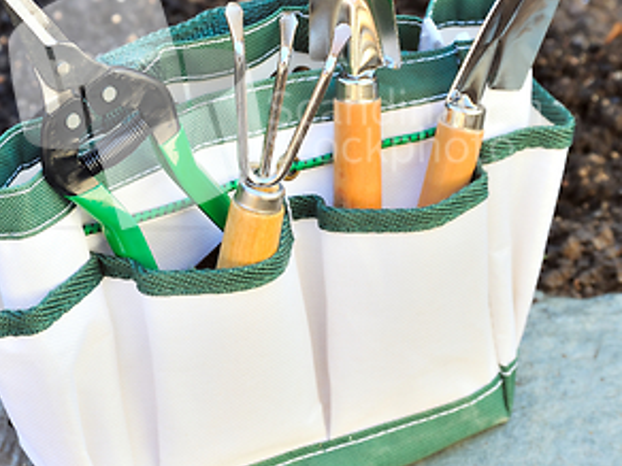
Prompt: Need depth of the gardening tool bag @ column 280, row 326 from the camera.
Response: about 74cm

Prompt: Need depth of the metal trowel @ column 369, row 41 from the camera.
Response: about 73cm

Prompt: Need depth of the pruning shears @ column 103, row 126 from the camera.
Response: about 70cm

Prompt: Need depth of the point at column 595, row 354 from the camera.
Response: about 87cm

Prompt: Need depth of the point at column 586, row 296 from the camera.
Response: about 94cm

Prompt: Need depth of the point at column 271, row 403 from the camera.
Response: about 75cm

